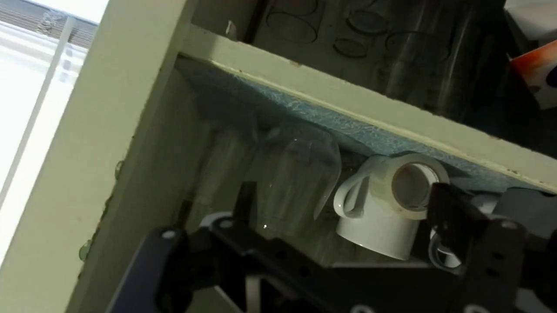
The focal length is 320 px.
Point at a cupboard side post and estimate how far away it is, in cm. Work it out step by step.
Location: (126, 121)
Edges: (53, 139), (116, 166)
Apparent size = sqrt((116 - 53)^2 + (166 - 139)^2) = 69 px
Actual size ≈ 4.2 cm
Depth = focal length * actual size / apparent size = 320 * 4.2 / 69 = 19.5 cm
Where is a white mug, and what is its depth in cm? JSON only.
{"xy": [378, 234], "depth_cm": 32.0}
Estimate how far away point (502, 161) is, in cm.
23.8
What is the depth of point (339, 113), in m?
0.240
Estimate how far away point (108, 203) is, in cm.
20.0
